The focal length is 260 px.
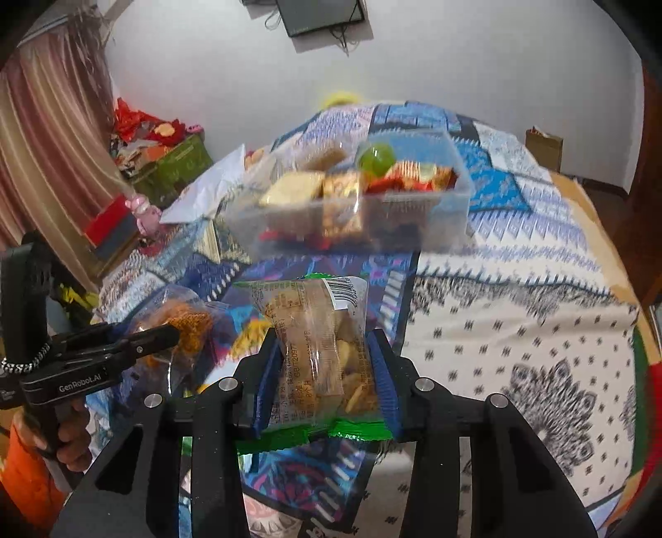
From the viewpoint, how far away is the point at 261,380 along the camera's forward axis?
0.265 feet

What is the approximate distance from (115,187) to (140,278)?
1505mm

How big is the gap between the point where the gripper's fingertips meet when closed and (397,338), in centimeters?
7.6

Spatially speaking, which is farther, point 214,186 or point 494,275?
point 214,186

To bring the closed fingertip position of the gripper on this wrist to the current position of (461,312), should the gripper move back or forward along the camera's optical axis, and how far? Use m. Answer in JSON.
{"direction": "forward", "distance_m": 0.047}

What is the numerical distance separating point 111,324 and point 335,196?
0.267 m

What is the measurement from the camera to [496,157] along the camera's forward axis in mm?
318

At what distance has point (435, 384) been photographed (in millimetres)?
73

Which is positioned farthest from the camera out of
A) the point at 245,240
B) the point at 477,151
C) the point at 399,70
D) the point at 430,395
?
the point at 399,70

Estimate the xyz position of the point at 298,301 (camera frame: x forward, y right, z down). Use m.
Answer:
(0.116, -0.011, 0.012)

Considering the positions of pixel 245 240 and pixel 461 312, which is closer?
pixel 461 312

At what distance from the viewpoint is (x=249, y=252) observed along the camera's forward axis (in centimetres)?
30.7

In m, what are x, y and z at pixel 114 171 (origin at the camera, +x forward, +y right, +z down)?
(1.206, -1.425, -0.701)

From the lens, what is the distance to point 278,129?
1387mm

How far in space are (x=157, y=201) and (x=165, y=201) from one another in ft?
0.253

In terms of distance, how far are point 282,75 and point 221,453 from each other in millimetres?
1578

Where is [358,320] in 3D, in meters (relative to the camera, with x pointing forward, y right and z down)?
(0.110, 0.015, 0.020)

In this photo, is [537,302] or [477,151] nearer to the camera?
[537,302]

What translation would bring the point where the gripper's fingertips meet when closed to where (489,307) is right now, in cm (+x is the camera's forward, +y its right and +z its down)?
(3.7, 12.7, -1.1)

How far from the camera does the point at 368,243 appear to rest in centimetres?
25.3

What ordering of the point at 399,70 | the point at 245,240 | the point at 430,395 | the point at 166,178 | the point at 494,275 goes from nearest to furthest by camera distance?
the point at 430,395, the point at 494,275, the point at 245,240, the point at 399,70, the point at 166,178

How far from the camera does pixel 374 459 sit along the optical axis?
0.121m

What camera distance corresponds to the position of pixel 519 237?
0.210 metres

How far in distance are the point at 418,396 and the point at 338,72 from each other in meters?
1.472

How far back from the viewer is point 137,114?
1.309 metres

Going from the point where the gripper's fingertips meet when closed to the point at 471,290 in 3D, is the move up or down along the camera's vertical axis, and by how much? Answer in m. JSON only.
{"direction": "up", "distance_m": 0.023}

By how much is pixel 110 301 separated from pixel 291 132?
2.630ft
